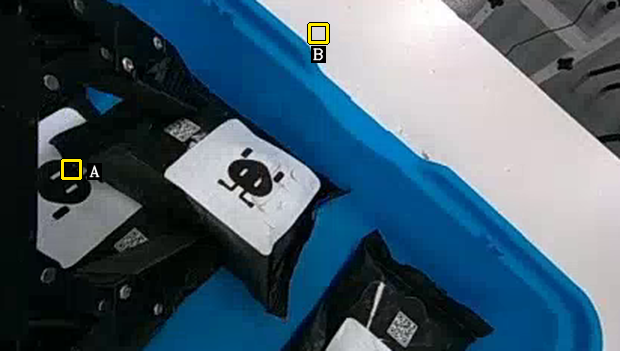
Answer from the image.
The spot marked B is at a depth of 25.6 cm.
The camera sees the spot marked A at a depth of 16.2 cm.
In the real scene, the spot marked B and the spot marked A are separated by 19.1 cm, point to point.
